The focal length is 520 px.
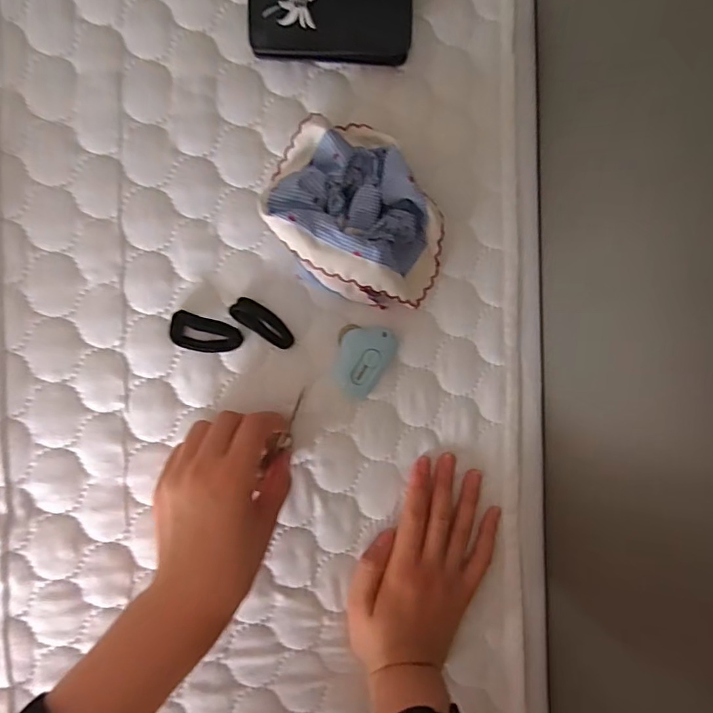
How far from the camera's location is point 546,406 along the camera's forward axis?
396mm

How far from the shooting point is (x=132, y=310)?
0.355 m

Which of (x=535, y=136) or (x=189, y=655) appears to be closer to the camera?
(x=189, y=655)

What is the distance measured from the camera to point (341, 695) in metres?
0.370

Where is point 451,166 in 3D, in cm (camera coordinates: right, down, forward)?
(7.1, -14.1, 38.4)

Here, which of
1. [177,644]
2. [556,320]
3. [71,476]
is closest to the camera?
[177,644]

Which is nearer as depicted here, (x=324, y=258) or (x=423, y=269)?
(x=324, y=258)

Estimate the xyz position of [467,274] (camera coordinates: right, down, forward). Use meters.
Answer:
(0.083, -0.062, 0.386)

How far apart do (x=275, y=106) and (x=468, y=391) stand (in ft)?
0.817

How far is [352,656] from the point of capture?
0.372 metres

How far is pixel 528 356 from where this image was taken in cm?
39.7

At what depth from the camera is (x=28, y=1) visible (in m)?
0.344

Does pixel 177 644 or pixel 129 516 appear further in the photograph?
pixel 129 516

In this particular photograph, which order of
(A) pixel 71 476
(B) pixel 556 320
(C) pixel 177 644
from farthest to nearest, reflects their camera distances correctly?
1. (B) pixel 556 320
2. (A) pixel 71 476
3. (C) pixel 177 644

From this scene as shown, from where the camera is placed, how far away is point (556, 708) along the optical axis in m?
0.389

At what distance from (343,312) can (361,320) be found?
14 millimetres

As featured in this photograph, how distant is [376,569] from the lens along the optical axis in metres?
0.363

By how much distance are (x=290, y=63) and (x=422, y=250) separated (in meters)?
0.162

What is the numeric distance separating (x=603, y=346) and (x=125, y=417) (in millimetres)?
326

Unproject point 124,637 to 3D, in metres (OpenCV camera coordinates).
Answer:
(-0.121, 0.147, 0.270)

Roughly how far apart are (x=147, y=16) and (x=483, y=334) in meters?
0.326

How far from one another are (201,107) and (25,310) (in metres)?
0.182

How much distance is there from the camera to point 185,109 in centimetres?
35.9
